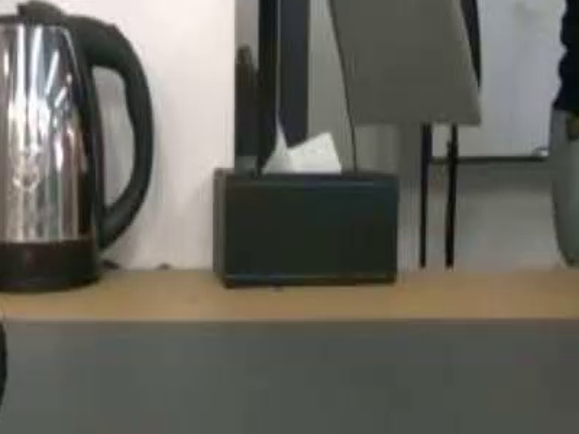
* **the surface at (303, 365) z-depth (centimetres):** 49.4
* **the surface at (277, 324) z-depth (centimetres):** 60.4
* **the surface at (531, 184) z-depth (centimetres):** 313.7
* **the surface at (416, 233) z-depth (centimetres):** 297.7
